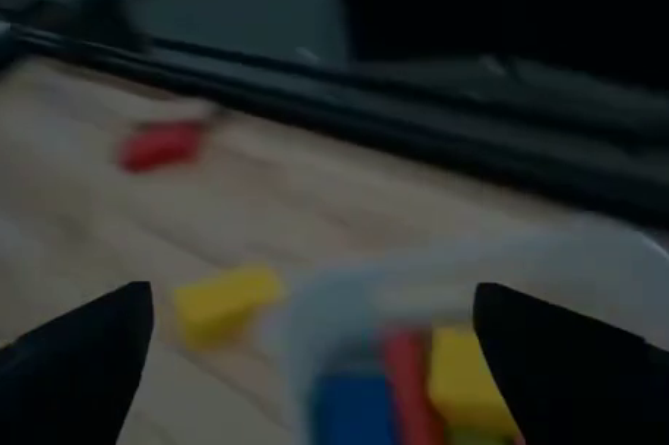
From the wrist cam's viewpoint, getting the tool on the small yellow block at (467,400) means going down.
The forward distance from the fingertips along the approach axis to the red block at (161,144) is 28.1 centimeters.
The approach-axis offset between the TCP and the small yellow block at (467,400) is 4.3 centimeters.
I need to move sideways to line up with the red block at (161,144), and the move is 9.9 centimeters left.
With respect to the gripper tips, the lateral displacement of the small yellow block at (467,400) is 6.1 centimeters right.
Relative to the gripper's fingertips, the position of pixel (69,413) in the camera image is lower.
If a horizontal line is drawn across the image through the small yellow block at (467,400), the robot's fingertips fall above it.
